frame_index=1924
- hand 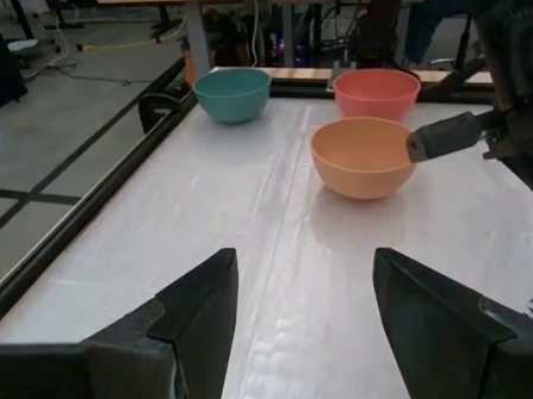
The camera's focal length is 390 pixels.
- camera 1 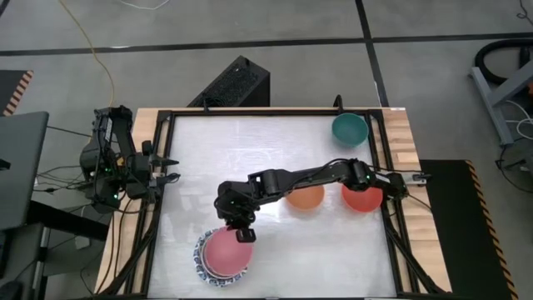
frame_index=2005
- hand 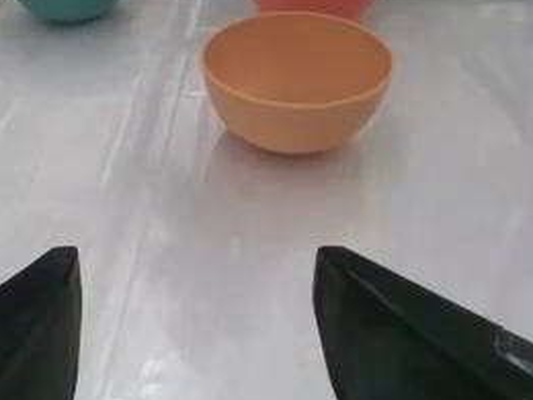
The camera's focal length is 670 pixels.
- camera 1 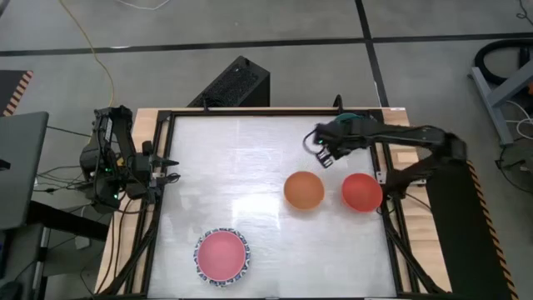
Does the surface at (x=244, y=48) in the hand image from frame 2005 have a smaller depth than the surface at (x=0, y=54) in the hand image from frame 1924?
Yes
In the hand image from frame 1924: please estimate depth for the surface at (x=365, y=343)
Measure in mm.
367
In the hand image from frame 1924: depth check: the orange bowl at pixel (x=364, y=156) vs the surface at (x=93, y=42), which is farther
surface at (x=93, y=42)
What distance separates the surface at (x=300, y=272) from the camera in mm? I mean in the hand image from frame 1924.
444
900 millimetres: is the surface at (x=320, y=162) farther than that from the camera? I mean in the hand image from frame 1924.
No
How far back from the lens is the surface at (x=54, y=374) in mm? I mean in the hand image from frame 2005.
83
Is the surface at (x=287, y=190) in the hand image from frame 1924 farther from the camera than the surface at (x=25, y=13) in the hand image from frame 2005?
No
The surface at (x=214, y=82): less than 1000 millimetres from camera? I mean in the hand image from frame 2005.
Yes
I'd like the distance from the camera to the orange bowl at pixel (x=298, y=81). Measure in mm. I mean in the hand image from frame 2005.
592
